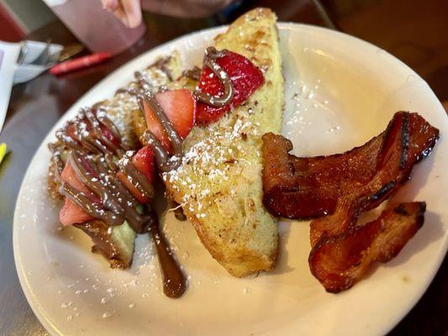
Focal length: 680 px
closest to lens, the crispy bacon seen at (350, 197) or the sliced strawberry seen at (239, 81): crispy bacon
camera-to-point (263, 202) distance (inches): 12.6
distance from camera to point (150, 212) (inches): 14.1
